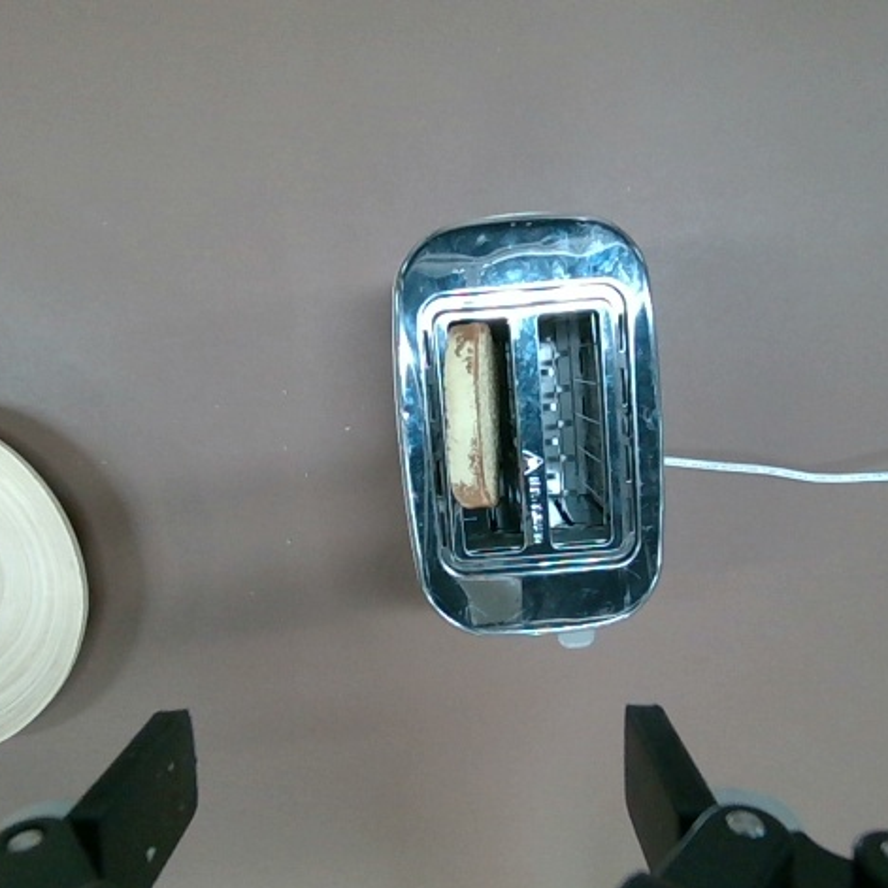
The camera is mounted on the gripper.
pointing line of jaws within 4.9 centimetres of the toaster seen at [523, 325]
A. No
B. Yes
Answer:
A. No
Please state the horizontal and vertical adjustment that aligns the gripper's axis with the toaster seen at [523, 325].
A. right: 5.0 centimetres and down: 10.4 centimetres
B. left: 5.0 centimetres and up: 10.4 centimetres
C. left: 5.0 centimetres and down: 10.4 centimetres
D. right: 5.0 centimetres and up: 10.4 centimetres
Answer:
D. right: 5.0 centimetres and up: 10.4 centimetres
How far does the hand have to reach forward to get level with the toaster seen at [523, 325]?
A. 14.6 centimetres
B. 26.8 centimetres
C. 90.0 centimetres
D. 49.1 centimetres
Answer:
B. 26.8 centimetres
